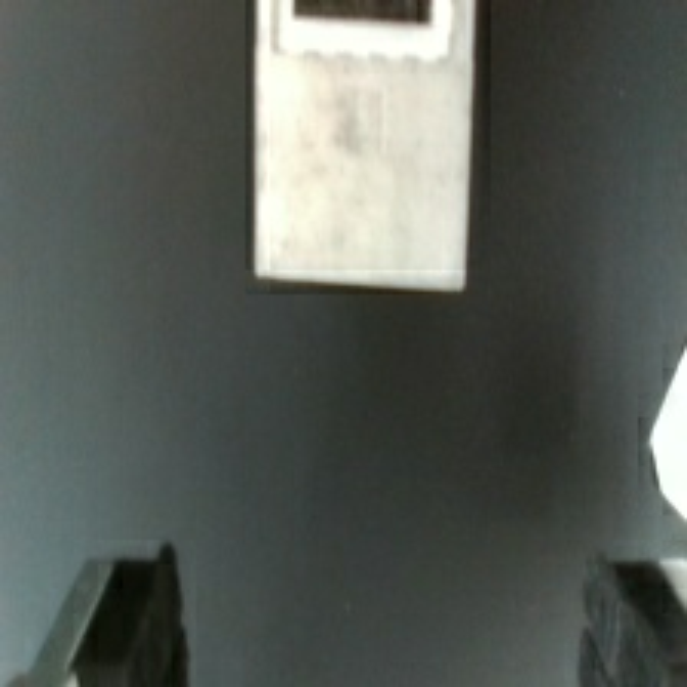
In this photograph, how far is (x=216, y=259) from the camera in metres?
0.10

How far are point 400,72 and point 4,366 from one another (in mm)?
93

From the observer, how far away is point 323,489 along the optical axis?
10.5 cm

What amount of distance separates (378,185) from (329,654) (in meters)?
0.06

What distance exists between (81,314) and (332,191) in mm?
66

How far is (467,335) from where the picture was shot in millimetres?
102

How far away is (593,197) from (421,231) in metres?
0.05

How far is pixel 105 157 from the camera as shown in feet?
0.33

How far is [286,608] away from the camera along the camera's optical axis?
10.6 cm

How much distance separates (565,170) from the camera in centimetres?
9.9

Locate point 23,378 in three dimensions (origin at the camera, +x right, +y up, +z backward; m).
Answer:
(-0.070, -0.005, -0.105)

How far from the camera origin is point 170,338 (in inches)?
4.08

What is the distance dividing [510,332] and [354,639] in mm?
50

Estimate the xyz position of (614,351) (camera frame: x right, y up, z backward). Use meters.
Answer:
(0.055, -0.002, -0.101)

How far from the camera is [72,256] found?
0.10m

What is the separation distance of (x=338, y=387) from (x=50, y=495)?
0.06m

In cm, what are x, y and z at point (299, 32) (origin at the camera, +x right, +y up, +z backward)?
(-0.7, 2.4, -6.8)

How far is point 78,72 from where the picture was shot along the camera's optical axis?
0.332 feet
